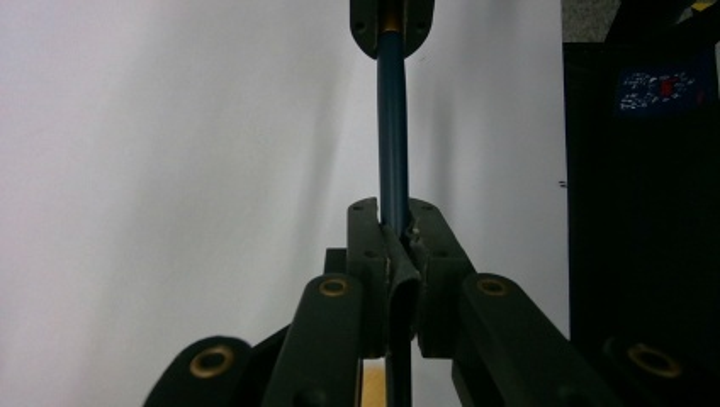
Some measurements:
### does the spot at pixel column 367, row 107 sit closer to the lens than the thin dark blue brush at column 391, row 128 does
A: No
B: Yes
A

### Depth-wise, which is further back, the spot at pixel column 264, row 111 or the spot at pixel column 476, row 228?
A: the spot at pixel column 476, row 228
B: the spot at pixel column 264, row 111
B

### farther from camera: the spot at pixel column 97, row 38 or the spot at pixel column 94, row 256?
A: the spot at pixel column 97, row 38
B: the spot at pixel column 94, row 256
A

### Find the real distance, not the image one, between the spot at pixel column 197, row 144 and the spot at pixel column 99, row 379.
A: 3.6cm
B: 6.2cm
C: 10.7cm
C

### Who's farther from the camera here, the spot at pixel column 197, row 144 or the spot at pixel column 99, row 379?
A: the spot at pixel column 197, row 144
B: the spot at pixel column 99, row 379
A

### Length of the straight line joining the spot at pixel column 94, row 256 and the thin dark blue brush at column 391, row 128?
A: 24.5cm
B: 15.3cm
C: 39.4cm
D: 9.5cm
B

